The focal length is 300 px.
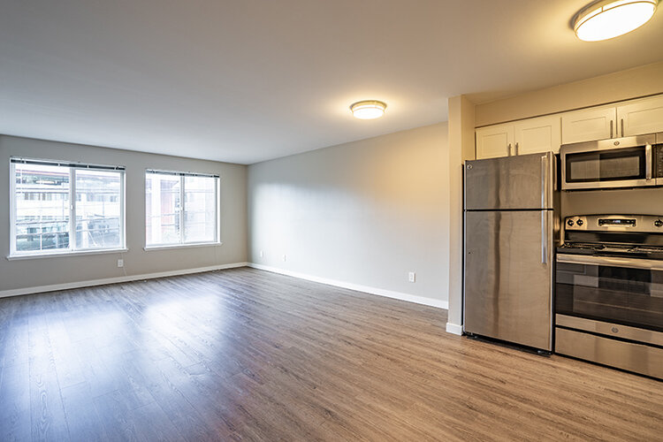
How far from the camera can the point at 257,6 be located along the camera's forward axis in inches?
71.8

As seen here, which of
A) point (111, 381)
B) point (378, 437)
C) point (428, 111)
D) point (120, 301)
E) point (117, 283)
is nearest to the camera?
point (378, 437)

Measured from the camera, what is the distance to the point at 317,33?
210 centimetres

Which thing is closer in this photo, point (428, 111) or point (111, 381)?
point (111, 381)

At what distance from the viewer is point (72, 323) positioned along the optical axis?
3562 mm

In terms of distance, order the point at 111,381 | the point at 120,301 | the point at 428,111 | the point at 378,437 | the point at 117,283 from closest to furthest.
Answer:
the point at 378,437 < the point at 111,381 < the point at 428,111 < the point at 120,301 < the point at 117,283

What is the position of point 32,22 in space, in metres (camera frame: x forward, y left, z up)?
(1.95, 1.91, 1.27)

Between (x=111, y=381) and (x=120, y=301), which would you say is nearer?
(x=111, y=381)

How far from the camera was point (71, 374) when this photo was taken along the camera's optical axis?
2.43 meters

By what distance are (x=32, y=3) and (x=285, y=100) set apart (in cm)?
198

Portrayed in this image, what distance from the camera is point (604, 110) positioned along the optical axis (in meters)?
2.69

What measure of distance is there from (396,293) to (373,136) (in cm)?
246

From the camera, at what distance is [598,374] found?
2.37m

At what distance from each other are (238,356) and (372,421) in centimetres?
139

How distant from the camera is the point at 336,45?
225 cm

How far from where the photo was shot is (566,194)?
9.75 ft

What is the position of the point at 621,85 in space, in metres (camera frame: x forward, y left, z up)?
(2.62, -2.50, 1.17)

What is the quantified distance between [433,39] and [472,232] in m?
1.82

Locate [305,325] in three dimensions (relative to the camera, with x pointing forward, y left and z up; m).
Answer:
(3.47, 0.30, -1.19)

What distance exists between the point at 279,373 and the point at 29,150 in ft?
17.9

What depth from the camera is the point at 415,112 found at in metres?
3.71

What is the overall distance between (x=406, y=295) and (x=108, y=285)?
5177 mm
